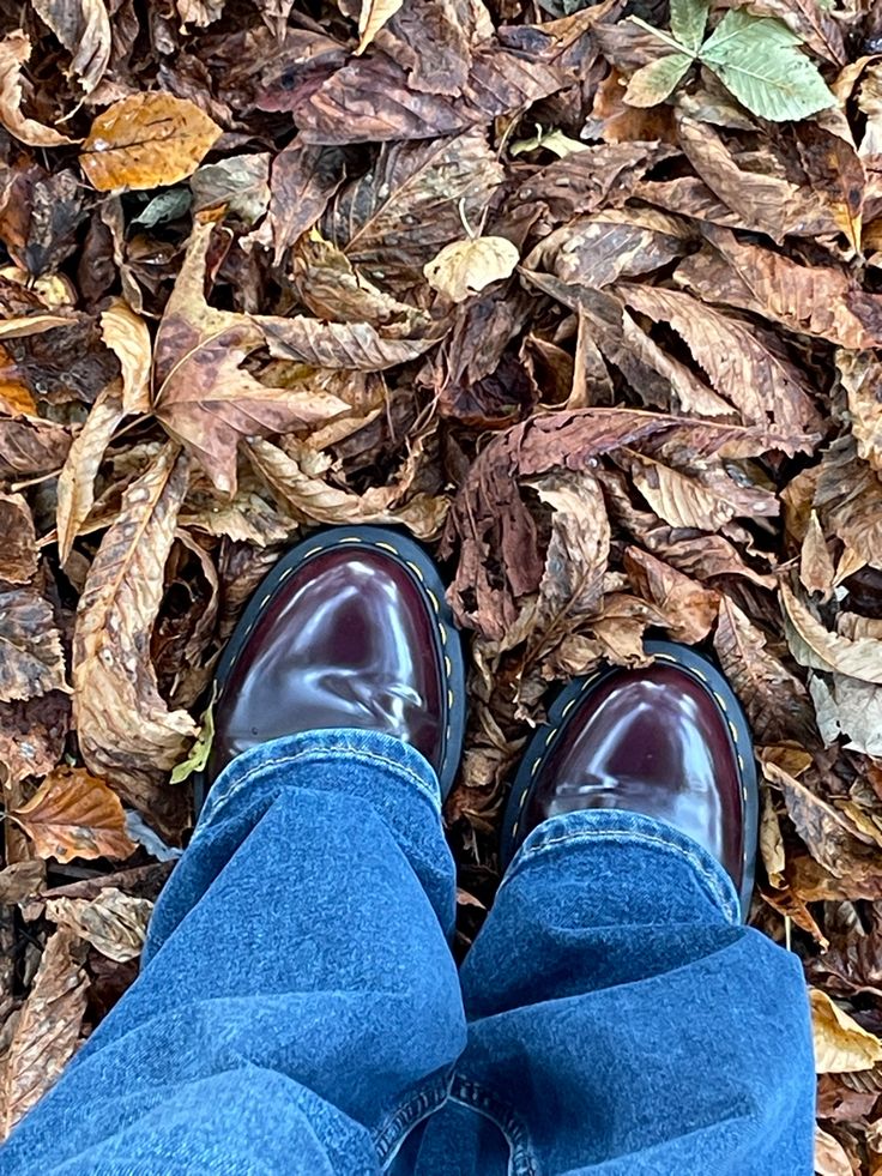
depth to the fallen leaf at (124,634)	27.3 in
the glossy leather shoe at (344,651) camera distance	28.2 in
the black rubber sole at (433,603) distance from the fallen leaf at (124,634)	5.2 in
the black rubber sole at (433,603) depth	28.5 in
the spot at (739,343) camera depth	27.4 in
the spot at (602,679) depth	28.7 in
